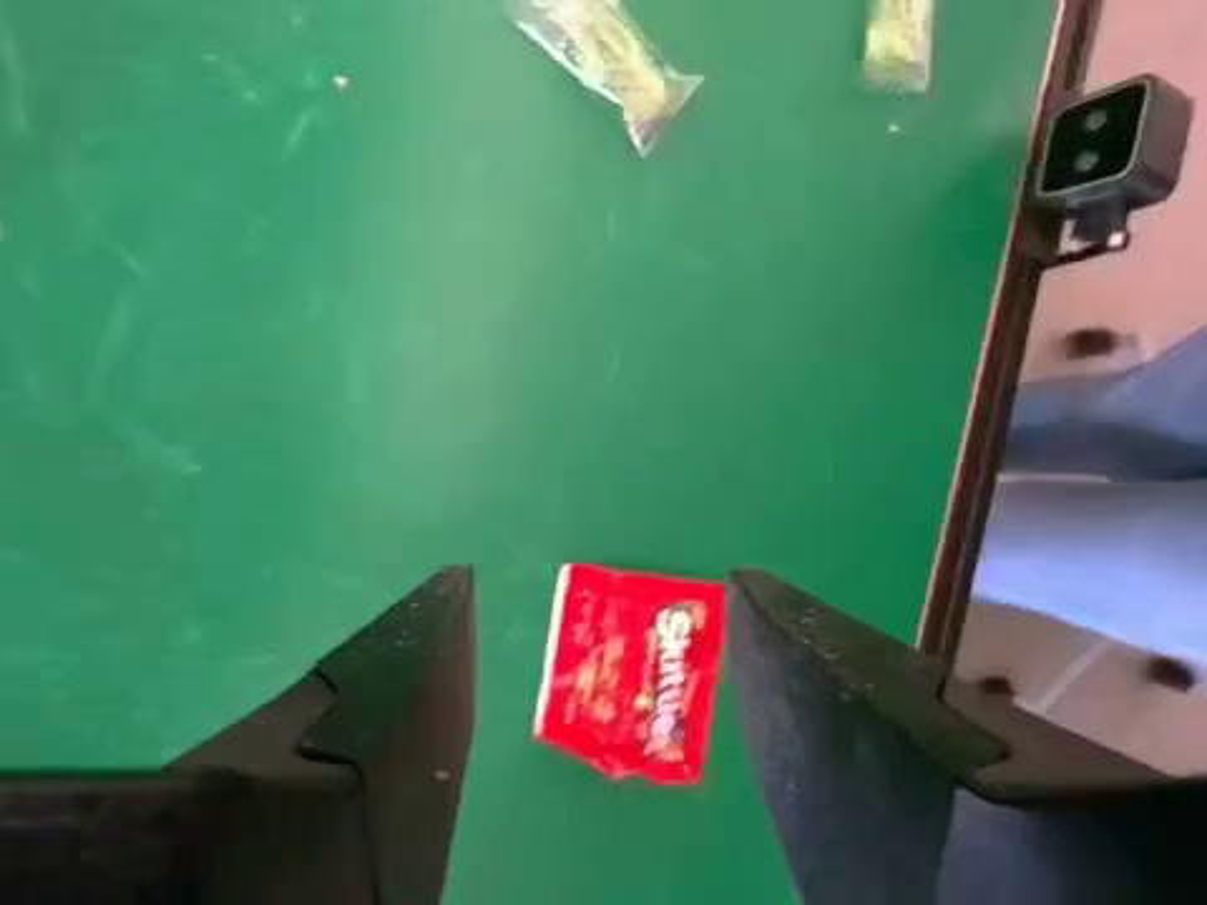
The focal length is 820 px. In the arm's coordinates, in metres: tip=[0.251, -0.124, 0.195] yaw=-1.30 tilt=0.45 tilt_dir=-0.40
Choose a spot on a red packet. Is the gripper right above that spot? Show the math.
Red packet: at (637, 619)
Spot straight below the gripper: (404, 514)
Offset right in the image ≈ 0.090 m
Offset up in the image ≈ -0.044 m
Image right, in the arm's axes = (cos(yaw), sin(yaw)) = (cos(-1.30), sin(-1.30)) = (0.267, -0.964)
Image up, in the arm's axes = (-sin(yaw), cos(yaw)) = (0.964, 0.267)
Move = offset right × image right + offset up × image up = 0.090 × (0.267, -0.964) + (-0.044) × (0.964, 0.267) = (-0.018, -0.099) m
New position = tip + move = (0.251, -0.124) + (-0.018, -0.099) = (0.233, -0.223) m
Distance to move = √((-0.018)² + (-0.099)²) = 0.101 m
Lined up (within 0.02 m)? 0.101 ≥ 0.02, so no
